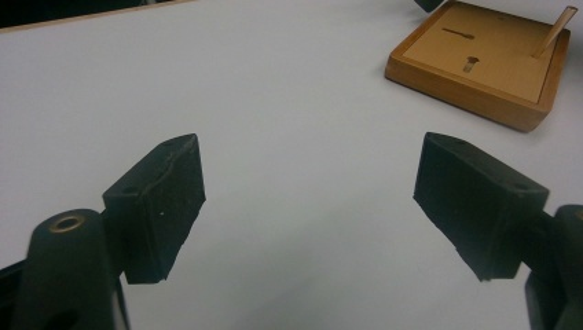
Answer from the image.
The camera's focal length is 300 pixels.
Locate the board with one point. (x=483, y=90)
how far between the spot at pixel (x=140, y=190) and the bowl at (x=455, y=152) bowl not found
